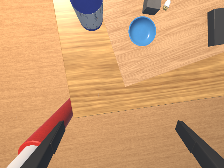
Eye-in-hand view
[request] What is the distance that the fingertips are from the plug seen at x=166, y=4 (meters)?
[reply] 0.379 meters
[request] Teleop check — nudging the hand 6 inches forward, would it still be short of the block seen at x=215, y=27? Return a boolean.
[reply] true
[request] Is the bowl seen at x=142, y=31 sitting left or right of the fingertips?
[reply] right
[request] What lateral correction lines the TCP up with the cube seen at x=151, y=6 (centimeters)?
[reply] right by 10.0 centimeters
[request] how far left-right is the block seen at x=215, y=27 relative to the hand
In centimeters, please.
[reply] right by 30.3 centimeters
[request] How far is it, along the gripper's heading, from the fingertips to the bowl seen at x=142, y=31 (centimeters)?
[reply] 29.5 centimeters
